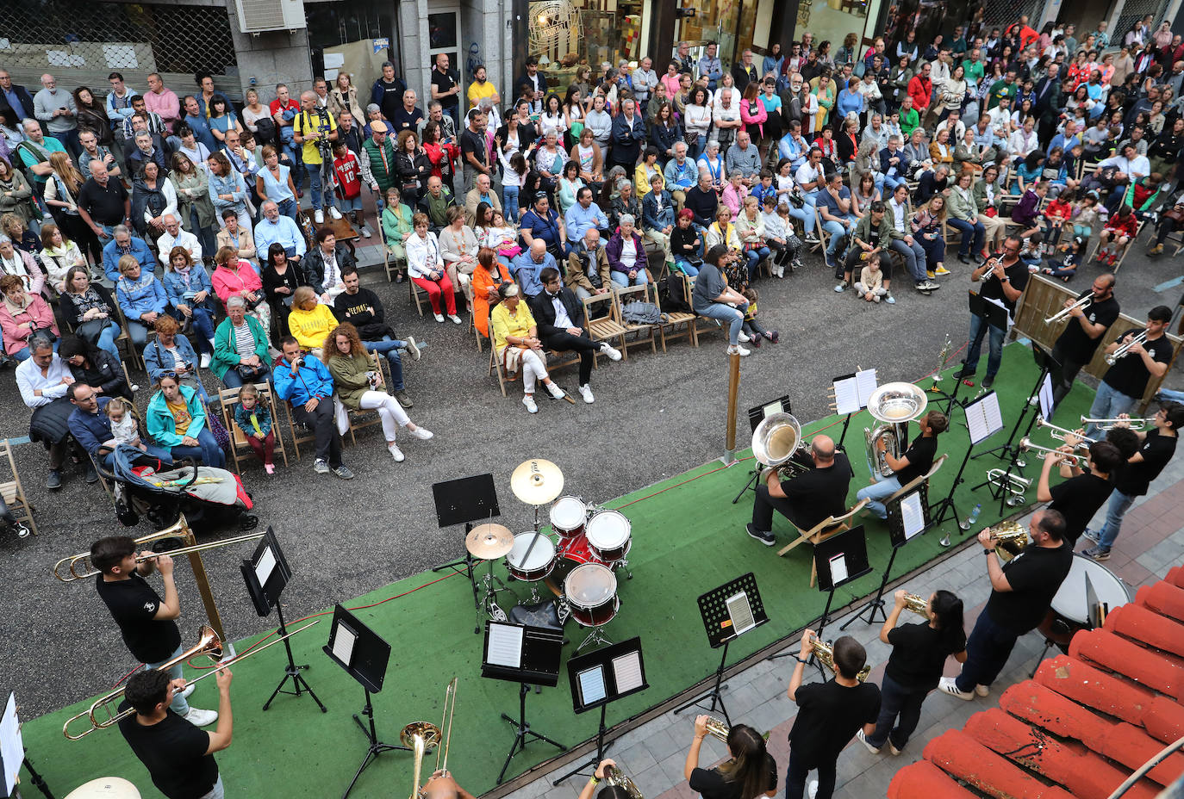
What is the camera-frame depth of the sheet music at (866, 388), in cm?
745.3
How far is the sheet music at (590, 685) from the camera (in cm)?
477.7
